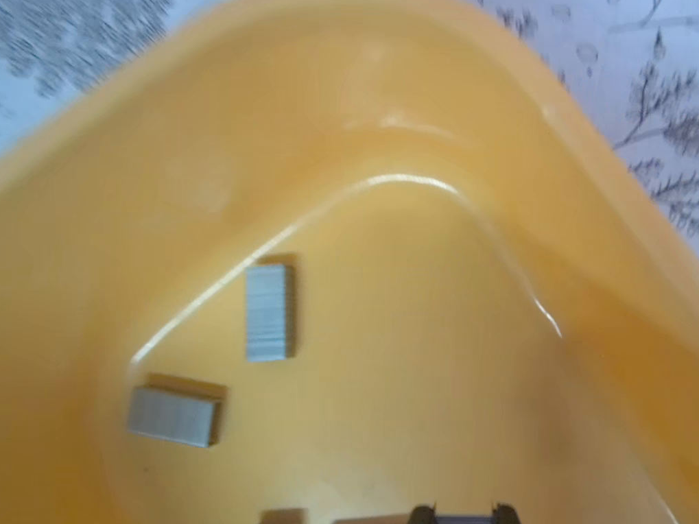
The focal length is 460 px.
what is distance of the spot at (x=372, y=221) to the camera
(Unit: mm)
144 millimeters, roughly.
What is the distance between the spot at (x=363, y=193) and the yellow tray at (x=28, y=158), measured point to point, in mm?
roughly 75 millimeters
Depth reading at the spot at (x=363, y=193), in mm?
Close to 145 millimeters.
Checking: how far is the spot at (x=372, y=221) from the spot at (x=30, y=387), in mm?
Just about 95 millimeters.
If I'm looking through this camera, how far away is the yellow tray at (x=28, y=158), in mm?
Around 102 millimeters.
What's the depth of the spot at (x=10, y=7) in this frame, in mm?
Close to 201 millimeters.
Quick one: depth of the spot at (x=408, y=132), in mm?
It's roughly 130 millimeters from the lens.
What depth would a depth sensor at the camera report for the spot at (x=123, y=91), in mm?
98 millimeters.
